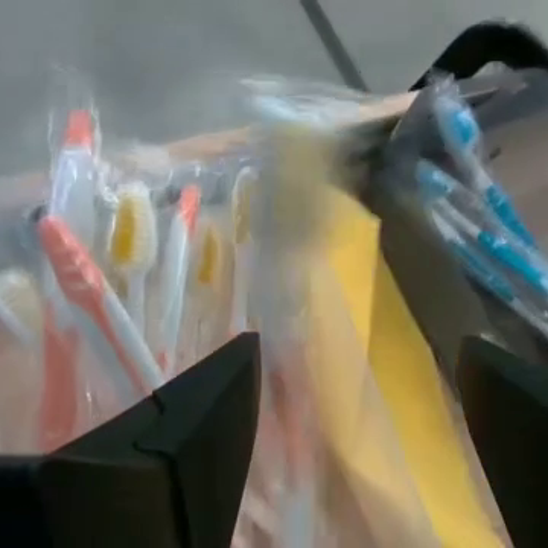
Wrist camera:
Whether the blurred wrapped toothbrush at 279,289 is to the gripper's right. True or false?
false
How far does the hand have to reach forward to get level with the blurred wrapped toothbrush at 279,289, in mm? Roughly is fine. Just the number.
85
